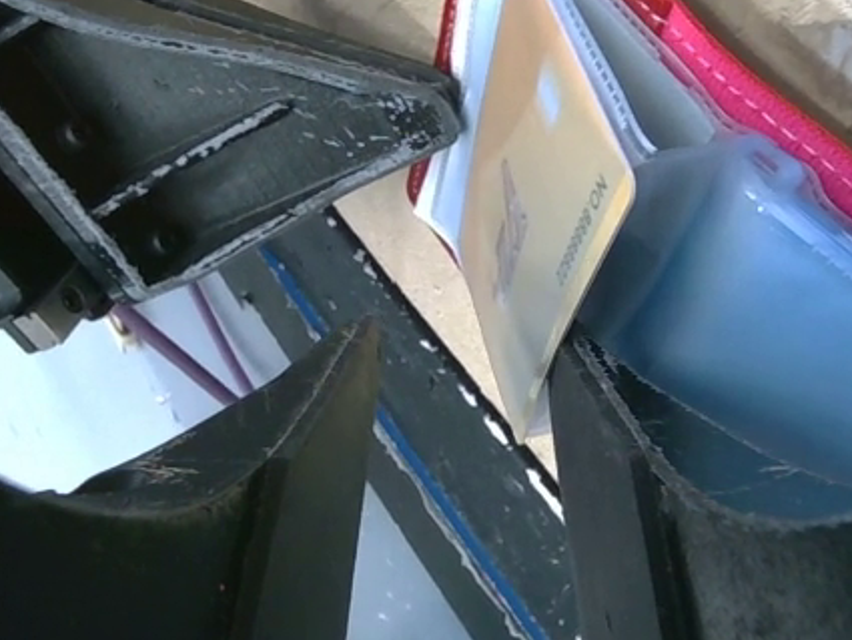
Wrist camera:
- Counting the gold card at (550, 181) and the wallet at (842, 358), how many lie further right in the image than the wallet at (842, 358): one or none?
- none
- If the gold card at (550, 181) is tapped gently on its right side as the camera sees it, so it shifts a bit, are the wallet at (842, 358) and the gold card at (550, 181) further apart or closer together afterwards?
- further apart
